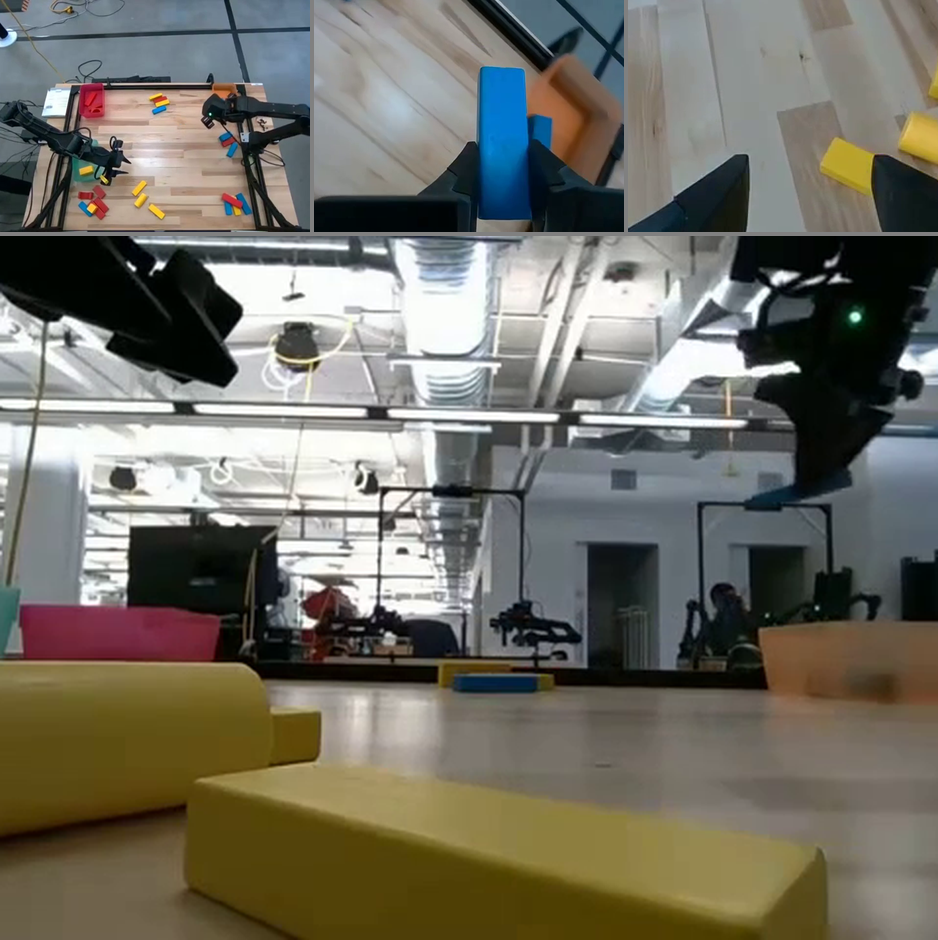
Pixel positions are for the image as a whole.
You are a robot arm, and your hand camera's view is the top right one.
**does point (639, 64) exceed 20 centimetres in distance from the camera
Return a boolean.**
true

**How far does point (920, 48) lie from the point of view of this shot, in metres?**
0.315 metres

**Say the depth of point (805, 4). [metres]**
0.343 metres

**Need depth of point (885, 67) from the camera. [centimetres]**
30.7 centimetres

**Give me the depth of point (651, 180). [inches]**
10.3 inches

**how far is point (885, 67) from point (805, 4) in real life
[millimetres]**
99 millimetres

